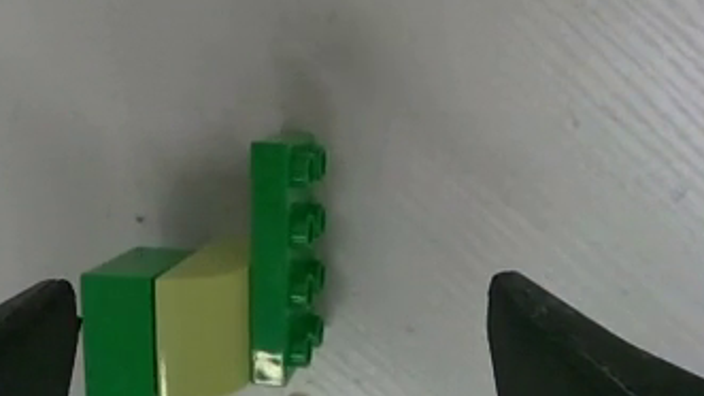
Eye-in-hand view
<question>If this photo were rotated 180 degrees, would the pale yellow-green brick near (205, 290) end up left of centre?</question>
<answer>No</answer>
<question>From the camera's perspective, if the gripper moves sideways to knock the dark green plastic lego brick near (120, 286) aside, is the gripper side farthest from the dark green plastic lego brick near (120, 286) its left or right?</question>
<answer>Right</answer>
